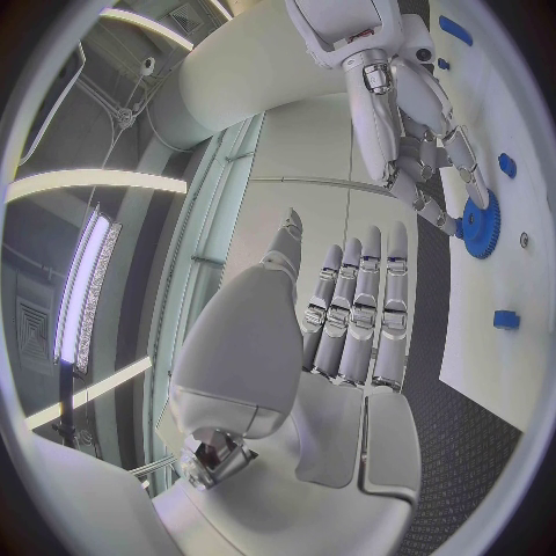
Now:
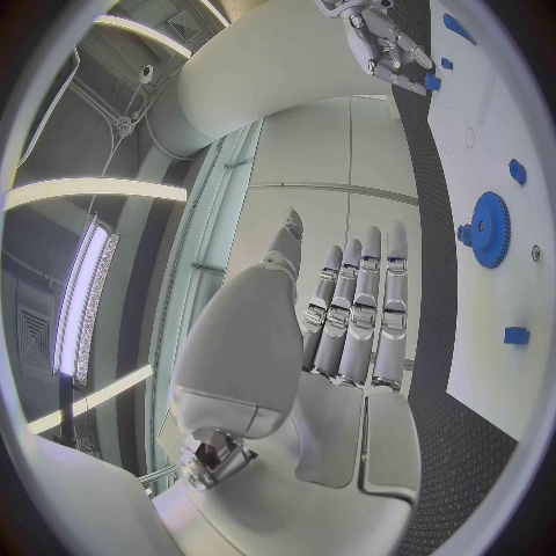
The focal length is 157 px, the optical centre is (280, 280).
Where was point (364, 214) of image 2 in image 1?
[363, 211]
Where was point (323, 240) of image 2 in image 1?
[322, 235]
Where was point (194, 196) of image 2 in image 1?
[193, 188]
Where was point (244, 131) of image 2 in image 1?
[246, 124]
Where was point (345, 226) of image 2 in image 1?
[344, 221]
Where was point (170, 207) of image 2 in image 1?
[170, 199]
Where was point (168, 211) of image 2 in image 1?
[168, 203]
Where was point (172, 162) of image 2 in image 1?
[172, 154]
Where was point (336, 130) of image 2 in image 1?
[337, 126]
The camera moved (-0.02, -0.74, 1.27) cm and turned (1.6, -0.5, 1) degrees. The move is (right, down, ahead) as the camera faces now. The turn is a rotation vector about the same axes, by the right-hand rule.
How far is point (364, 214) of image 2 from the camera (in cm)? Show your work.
In image 1: (363, 211)
Lens distortion: too large to triangulate
Estimated depth ≈ 95.0 cm
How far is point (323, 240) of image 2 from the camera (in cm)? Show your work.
In image 1: (322, 235)
Lens distortion: too large to triangulate
Estimated depth ≈ 101.9 cm
